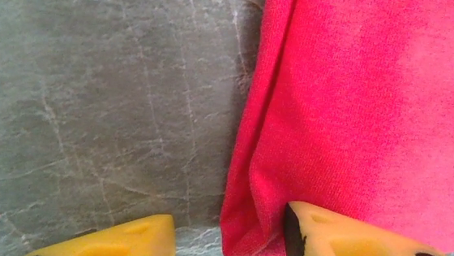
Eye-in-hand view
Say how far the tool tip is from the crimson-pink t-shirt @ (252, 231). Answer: 0.8 centimeters
